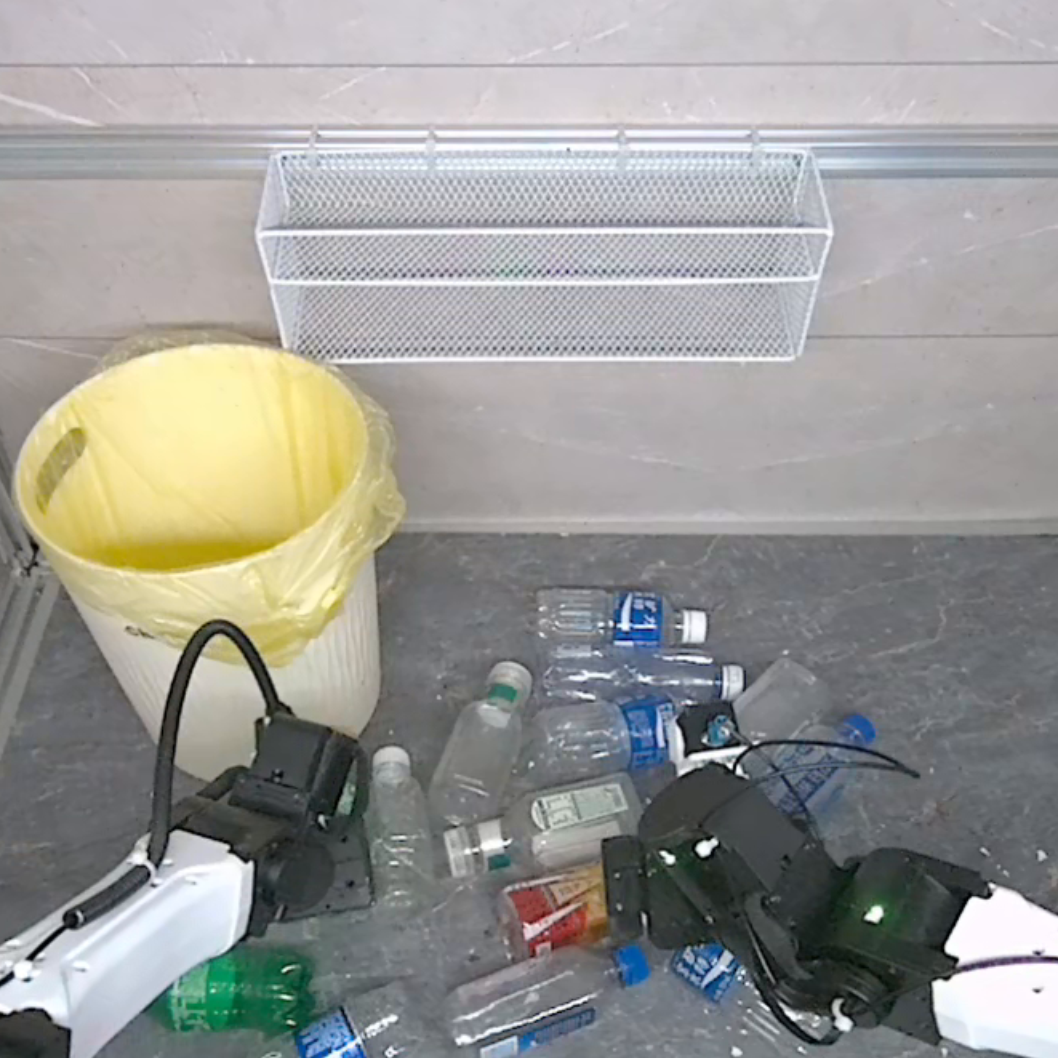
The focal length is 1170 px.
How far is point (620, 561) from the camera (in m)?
1.212
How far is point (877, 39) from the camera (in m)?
0.882
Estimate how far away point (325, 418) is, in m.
0.939
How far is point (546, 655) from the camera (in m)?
1.080
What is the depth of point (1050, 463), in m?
1.208
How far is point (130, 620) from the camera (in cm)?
83.3
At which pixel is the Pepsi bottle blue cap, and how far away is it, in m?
(333, 1053), 0.827 m
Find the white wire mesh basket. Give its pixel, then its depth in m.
(348, 244), 0.985 m
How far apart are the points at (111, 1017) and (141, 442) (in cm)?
55.7
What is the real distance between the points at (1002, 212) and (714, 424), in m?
0.315
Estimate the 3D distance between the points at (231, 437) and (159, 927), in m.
0.525
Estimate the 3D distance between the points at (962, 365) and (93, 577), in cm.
80.8
